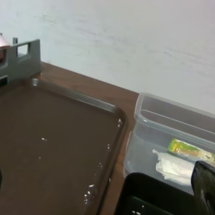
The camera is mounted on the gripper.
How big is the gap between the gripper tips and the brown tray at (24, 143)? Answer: approximately 26.3 cm
